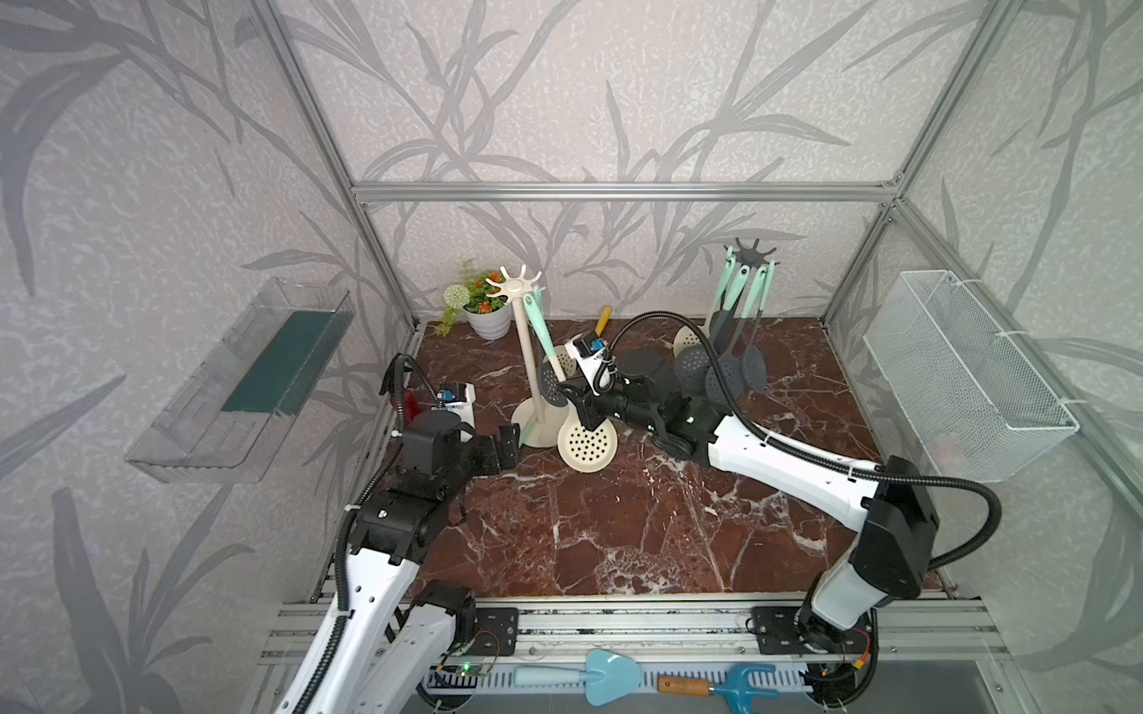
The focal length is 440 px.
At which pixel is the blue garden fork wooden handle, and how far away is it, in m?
(736, 693), 0.683 m
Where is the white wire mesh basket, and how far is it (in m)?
(981, 401), 0.630 m
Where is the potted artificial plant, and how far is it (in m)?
(487, 317), 1.090 m
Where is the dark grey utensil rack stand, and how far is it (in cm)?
(758, 257), 77.5 cm
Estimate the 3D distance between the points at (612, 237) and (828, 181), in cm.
49.4
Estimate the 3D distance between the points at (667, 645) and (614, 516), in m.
0.235
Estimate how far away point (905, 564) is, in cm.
42.9
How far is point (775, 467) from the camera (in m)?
0.499
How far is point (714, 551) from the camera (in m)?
0.836
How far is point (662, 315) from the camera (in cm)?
63.0
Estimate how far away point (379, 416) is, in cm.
108.8
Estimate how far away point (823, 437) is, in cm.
99.7
